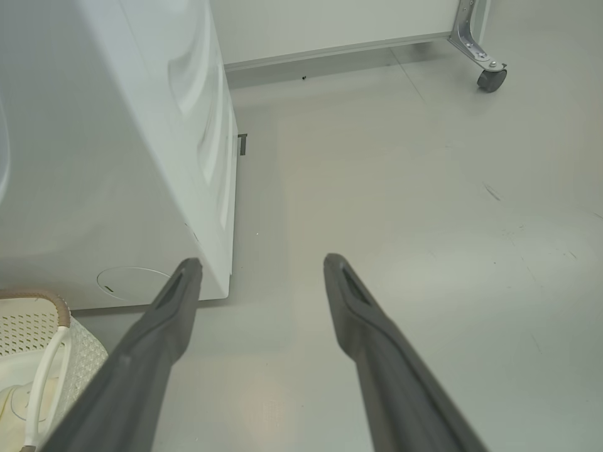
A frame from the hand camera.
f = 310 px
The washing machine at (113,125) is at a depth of 8.0 inches.
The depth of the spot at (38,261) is 12.6 inches.
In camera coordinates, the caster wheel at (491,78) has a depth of 29.8 inches.
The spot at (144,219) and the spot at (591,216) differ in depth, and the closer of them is the spot at (144,219).
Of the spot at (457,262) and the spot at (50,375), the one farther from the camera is the spot at (457,262).
